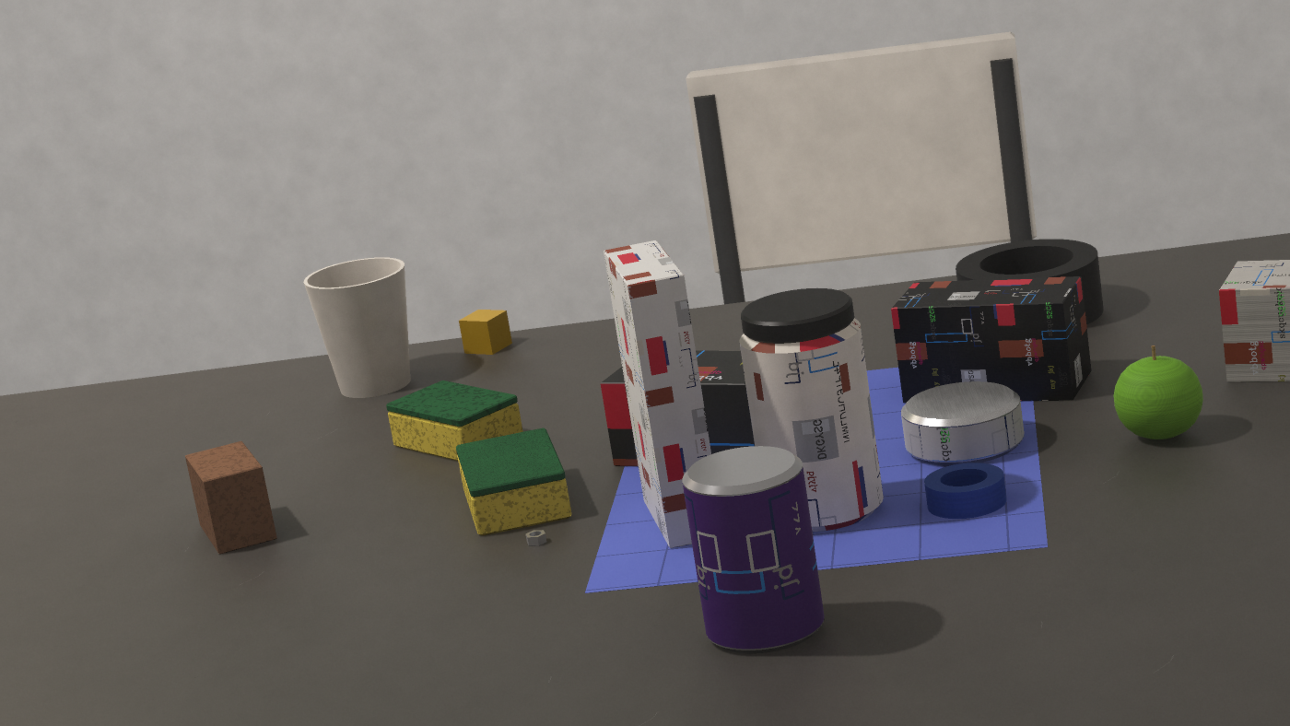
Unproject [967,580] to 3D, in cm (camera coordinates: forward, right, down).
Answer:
(167.7, 20.3, 13.7)

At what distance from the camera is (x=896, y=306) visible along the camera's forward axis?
6.536ft

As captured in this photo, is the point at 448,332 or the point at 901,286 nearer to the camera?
the point at 901,286

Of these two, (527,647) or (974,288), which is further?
(974,288)

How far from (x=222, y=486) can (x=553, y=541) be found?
25.1cm

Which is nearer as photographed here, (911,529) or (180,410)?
(911,529)

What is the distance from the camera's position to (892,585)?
168.8cm

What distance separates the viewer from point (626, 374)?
185.3cm

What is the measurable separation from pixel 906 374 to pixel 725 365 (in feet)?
0.484

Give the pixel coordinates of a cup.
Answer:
(363, 323)

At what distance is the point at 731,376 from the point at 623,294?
0.174 meters

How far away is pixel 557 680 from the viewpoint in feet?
5.340

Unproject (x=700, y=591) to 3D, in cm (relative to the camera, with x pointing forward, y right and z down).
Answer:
(163.4, 3.4, 14.1)

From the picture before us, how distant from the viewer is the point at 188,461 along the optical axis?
1962mm

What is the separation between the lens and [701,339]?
2245 millimetres

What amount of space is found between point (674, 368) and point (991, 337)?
31.1cm

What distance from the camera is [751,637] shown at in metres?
1.613

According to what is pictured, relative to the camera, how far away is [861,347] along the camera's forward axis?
1779 mm
